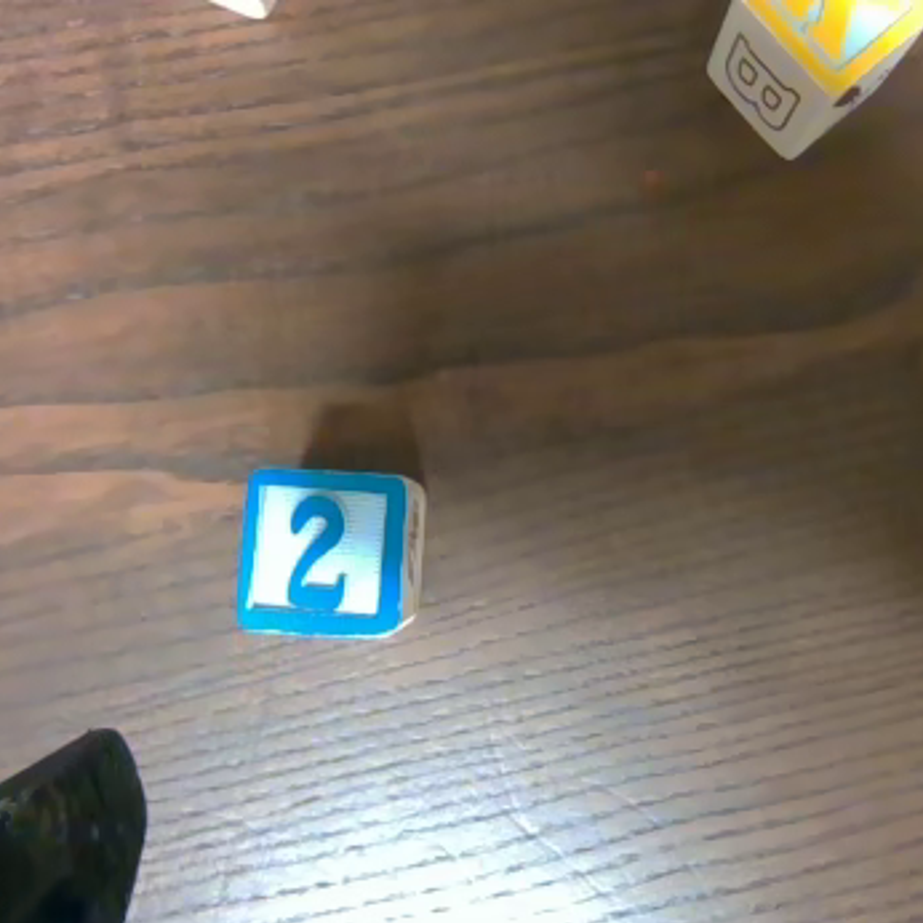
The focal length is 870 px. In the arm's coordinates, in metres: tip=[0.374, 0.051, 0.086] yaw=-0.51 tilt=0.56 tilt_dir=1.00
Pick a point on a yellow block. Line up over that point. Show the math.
Yellow block: pixel (822, 52)
Spot straight below the gripper: (542, 695)
Gap right in the image ≈ 0.054 m
Gap up in the image ≈ 0.130 m
Image right, in the arm's axes = (cos(yaw), sin(yaw)) = (cos(-0.51), sin(-0.51)) = (0.873, -0.488)
Image up, in the arm's axes = (-sin(yaw), cos(yaw)) = (0.488, 0.873)
Move = gap right * image right + gap up * image up = 0.054 * (0.873, -0.488) + 0.130 * (0.488, 0.873) = (0.111, 0.087) m
New position = tip + move = (0.374, 0.051) + (0.111, 0.087) = (0.485, 0.138) m
Length of the move = sqrt(0.111^2 + 0.087^2) = 0.141 m
Lined up already (within 0.02 m)? 0.141 >= 0.02, so no
